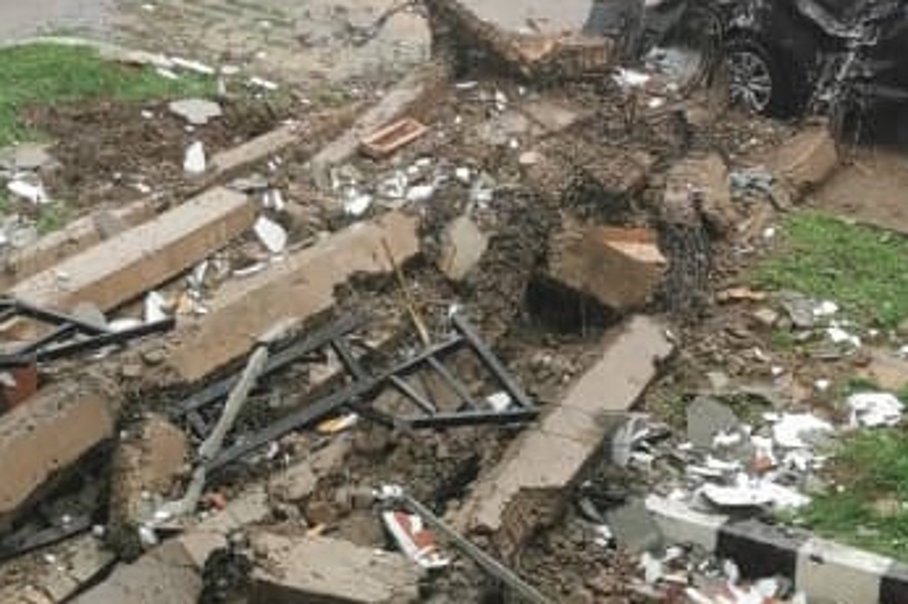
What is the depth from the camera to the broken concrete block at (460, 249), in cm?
1154.7
